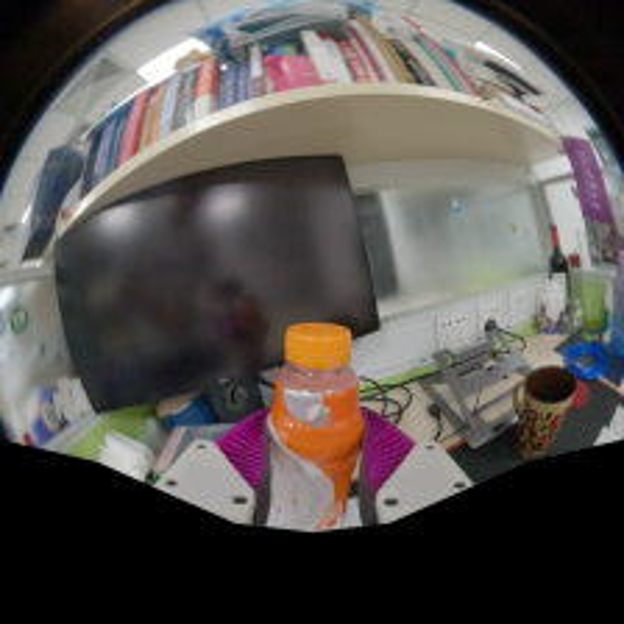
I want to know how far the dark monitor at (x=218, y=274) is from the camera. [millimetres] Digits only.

324

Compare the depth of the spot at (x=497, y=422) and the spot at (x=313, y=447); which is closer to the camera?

spot at (x=313, y=447)

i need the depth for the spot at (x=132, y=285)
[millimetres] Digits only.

282

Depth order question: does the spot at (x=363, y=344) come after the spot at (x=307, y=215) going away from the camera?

Yes.

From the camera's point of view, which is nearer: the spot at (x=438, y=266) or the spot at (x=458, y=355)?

spot at (x=458, y=355)

